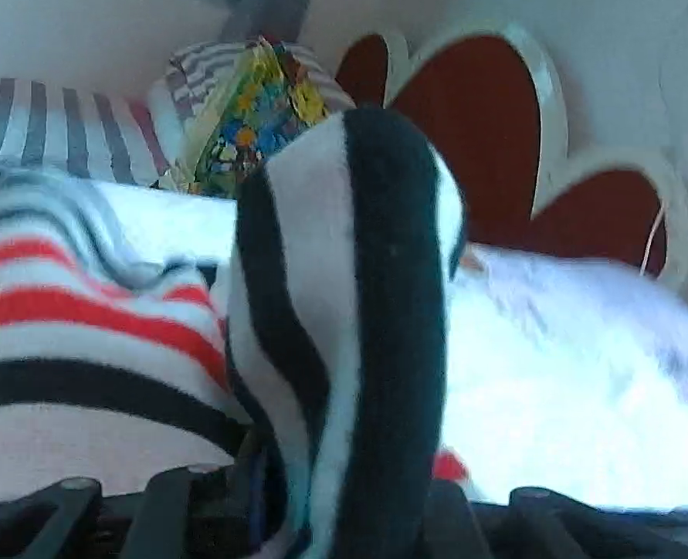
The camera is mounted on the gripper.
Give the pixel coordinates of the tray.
no tray in this image
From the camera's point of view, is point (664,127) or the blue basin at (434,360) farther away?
not in view
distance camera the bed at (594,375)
47.7 cm
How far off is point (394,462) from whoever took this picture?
8.0 cm
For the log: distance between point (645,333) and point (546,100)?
79.1 cm
